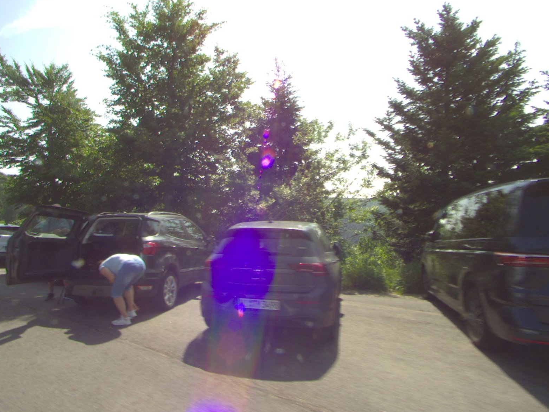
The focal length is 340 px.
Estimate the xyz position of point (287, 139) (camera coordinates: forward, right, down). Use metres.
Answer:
(16.24, 0.57, -2.97)

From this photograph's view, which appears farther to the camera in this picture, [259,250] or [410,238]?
[410,238]

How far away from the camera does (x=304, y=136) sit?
12.3m

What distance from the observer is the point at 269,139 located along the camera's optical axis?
16.6m

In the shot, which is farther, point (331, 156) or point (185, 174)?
point (331, 156)

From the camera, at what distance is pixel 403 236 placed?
1223 cm

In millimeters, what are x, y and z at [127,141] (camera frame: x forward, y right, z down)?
(10176, -4456, -1875)

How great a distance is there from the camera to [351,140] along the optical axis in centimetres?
1073

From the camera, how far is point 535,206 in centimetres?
351

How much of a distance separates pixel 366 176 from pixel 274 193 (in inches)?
150

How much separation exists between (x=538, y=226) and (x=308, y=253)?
2.22 metres

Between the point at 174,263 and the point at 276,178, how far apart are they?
33.7 ft

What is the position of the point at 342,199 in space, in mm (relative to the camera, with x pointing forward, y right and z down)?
(12105, 2347, -204)

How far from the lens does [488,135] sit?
9.33m

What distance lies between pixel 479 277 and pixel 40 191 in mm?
17846

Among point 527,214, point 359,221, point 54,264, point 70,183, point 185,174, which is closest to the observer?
point 527,214

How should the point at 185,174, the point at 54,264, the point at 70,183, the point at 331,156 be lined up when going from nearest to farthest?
the point at 54,264 → the point at 185,174 → the point at 331,156 → the point at 70,183

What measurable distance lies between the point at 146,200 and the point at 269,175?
5.83 m

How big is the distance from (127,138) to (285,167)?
855 cm

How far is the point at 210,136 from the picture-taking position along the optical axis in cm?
1127

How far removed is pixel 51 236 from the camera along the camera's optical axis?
16.1ft

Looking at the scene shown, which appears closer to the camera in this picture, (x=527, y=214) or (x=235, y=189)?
(x=527, y=214)

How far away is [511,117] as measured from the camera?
8.92 meters
